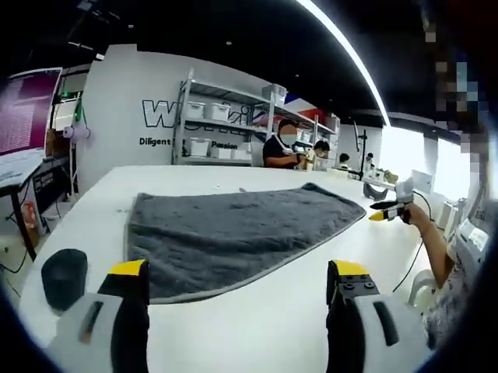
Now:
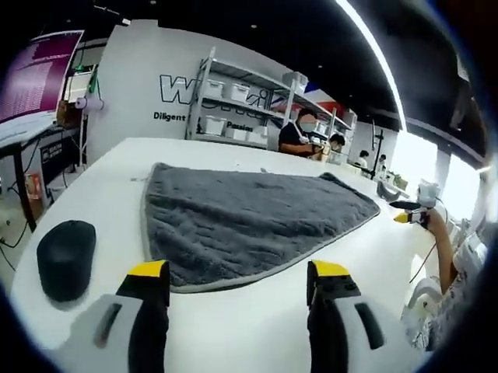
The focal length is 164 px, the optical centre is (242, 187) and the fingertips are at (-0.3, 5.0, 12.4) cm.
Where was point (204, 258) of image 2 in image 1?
[172, 277]
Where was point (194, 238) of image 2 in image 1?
[166, 260]
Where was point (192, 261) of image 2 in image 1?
[163, 279]
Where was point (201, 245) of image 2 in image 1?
[172, 266]
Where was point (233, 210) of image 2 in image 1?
[204, 234]
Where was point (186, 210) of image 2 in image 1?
[161, 237]
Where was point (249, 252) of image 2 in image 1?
[213, 271]
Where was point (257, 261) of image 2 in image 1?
[220, 278]
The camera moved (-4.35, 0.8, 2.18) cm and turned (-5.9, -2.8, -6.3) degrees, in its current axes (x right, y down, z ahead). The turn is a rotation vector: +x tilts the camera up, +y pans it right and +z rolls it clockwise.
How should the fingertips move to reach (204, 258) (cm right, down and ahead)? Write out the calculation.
Same point in image 1: (172, 277)
Lens distortion: too large to triangulate
Depth by eye ≈ 13.9 cm
Right of the camera ≈ -3.6 cm
Down from the camera ≈ 6.5 cm
From the fingertips = (right, down, depth) - fingertips = (-3.6, 6.5, 13.9) - (-0.3, 5.0, 12.4) = (-3.3, 1.5, 1.5) cm
Is that point where the fingertips would close? maybe
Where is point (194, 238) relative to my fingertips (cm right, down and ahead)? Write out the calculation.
Same point in image 1: (166, 260)
Lens distortion: too large to triangulate
Depth by eye ≈ 16.7 cm
Right of the camera ≈ -5.3 cm
Down from the camera ≈ 5.5 cm
From the fingertips = (right, down, depth) - fingertips = (-5.3, 5.5, 16.7) - (-0.3, 5.0, 12.4) = (-5.0, 0.5, 4.3) cm
Is that point where the fingertips would close? no
